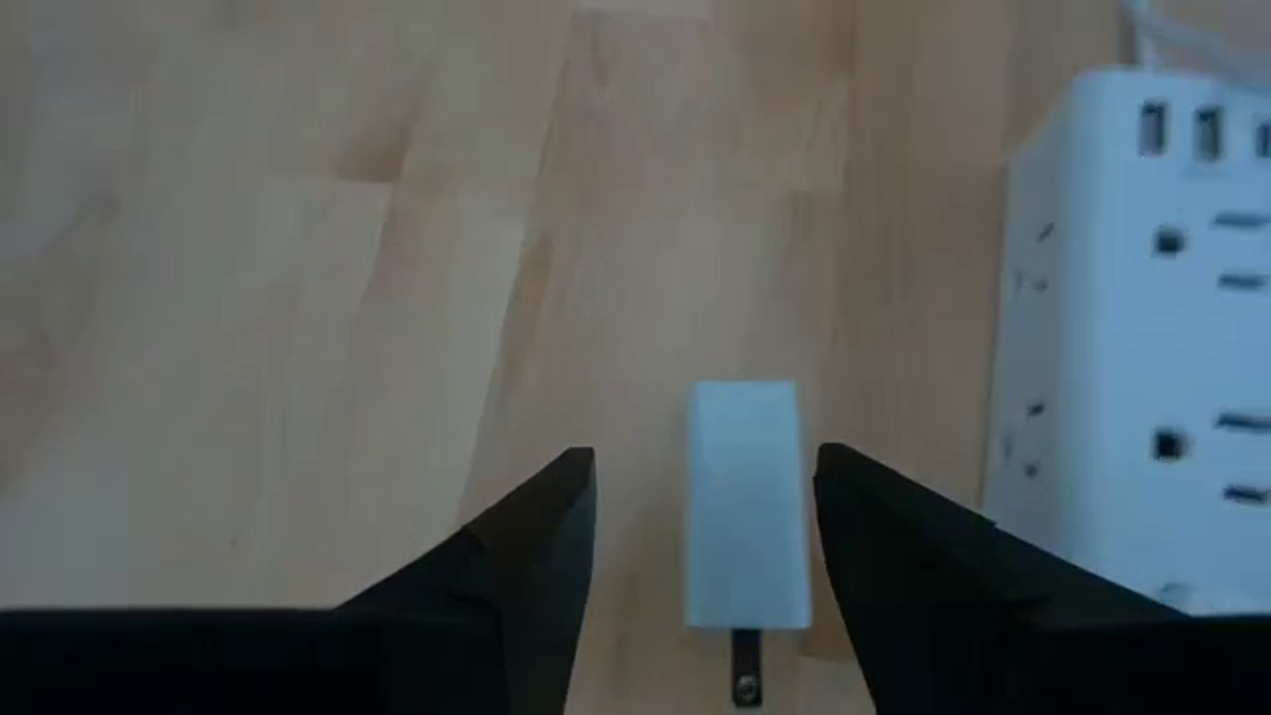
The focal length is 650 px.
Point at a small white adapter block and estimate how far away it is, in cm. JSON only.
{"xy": [745, 499], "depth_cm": 11.5}
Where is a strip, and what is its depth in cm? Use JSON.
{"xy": [1152, 338], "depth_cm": 11.3}
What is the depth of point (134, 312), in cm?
18.4
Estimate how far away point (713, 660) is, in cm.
14.4
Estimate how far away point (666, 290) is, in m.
0.171
